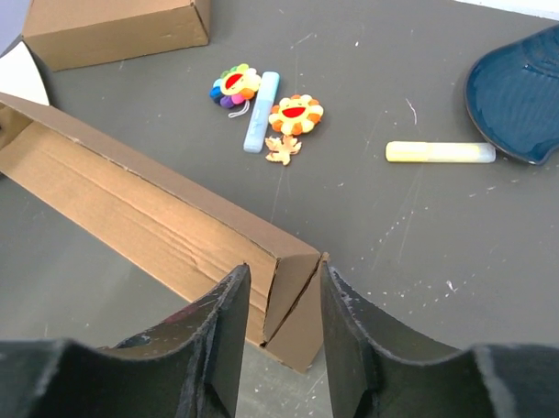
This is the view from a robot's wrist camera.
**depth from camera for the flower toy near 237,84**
47.5 cm or so.

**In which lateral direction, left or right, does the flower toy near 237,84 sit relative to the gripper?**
Hmm, left.

